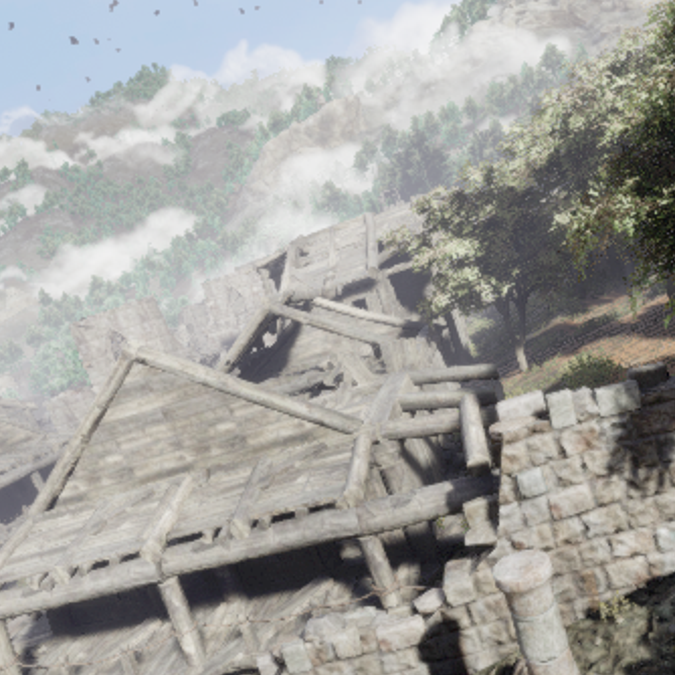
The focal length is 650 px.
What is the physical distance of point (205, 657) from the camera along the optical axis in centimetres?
1232

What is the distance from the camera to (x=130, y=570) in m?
12.4

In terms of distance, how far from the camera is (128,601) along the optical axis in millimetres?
15062

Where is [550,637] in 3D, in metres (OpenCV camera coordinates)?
(2.16, 3.05, 6.17)

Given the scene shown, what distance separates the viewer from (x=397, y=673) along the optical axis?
30.5 feet

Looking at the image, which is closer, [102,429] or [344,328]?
[102,429]

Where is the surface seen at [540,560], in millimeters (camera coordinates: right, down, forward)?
(2066, 2293, 6296)

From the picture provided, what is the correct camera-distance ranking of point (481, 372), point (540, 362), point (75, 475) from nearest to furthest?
point (75, 475)
point (481, 372)
point (540, 362)

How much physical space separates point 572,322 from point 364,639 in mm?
24541

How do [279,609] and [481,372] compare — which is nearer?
[279,609]

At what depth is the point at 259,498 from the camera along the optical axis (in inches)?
499

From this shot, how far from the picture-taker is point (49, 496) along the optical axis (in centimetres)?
1548

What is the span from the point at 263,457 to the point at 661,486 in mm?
8212

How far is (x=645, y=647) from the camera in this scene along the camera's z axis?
7.55 metres

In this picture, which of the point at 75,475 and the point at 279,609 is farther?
the point at 75,475

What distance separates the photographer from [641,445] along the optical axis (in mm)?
8407

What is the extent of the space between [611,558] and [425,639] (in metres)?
2.91

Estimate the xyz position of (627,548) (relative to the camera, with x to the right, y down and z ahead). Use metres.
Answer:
(4.02, 2.96, 8.57)

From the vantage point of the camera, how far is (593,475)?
855 centimetres

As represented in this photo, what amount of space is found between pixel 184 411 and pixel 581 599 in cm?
912

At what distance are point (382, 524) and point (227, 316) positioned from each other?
2365 inches

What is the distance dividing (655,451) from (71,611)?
14.0 metres

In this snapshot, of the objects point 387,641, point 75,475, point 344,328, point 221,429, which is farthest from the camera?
point 344,328
